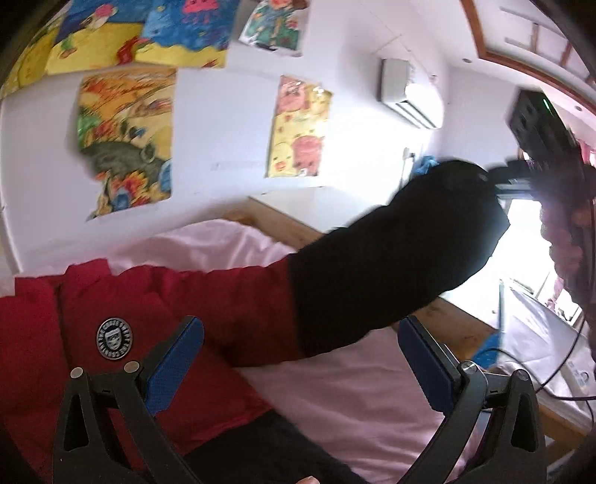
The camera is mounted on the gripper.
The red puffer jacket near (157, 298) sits 30.2 centimeters from the camera.
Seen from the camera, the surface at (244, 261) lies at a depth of 45.0 centimeters.
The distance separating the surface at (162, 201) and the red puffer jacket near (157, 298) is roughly 32.7 centimeters.
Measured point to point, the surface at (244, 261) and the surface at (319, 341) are 22.5 centimeters apart.
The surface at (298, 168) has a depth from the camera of 80.9 centimeters.
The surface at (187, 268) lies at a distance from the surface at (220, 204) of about 28.6 centimeters.
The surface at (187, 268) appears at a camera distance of 43.0 centimeters.
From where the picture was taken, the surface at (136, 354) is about 23.1 centimeters away.
